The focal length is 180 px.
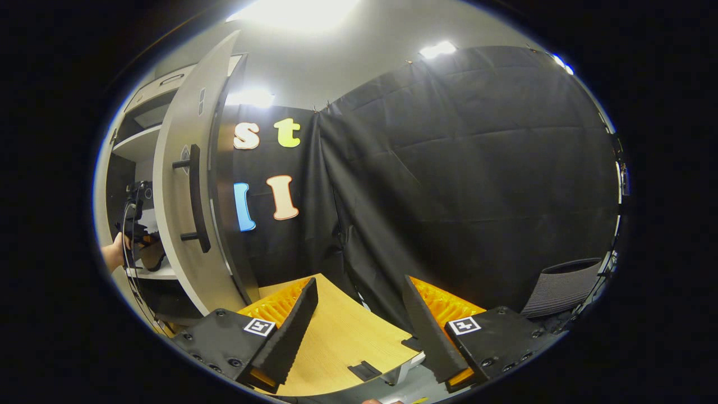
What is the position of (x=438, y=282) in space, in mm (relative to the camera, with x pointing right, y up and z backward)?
(350, -387, -680)

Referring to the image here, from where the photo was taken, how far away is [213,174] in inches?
11.09

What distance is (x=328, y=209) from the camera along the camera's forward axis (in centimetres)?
114.9

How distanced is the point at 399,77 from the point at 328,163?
0.78 metres

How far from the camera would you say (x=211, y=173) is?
278mm

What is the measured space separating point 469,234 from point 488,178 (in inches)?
9.73

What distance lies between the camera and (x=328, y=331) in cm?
46.4

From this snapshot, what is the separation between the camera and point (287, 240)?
40.44 inches

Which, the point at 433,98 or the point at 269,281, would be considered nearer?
the point at 433,98

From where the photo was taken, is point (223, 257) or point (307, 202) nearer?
point (223, 257)

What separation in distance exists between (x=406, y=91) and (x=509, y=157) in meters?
0.59

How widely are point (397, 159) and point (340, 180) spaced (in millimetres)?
428

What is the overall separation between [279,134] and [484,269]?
1.45m

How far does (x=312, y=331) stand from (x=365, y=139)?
1.03 m

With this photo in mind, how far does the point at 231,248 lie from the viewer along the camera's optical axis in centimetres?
34.1

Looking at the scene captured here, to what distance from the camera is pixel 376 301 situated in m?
0.91

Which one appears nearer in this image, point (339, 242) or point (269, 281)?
point (269, 281)

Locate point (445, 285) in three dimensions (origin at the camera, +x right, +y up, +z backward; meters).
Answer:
(0.374, -0.393, -0.650)

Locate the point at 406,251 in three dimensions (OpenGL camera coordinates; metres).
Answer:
(0.224, -0.246, -0.811)

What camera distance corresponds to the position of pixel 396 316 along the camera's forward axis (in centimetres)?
80.1

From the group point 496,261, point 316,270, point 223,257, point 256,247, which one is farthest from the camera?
point 316,270

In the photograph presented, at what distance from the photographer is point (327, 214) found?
114.6 centimetres

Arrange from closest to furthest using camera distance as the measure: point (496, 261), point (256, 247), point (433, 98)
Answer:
point (496, 261), point (433, 98), point (256, 247)
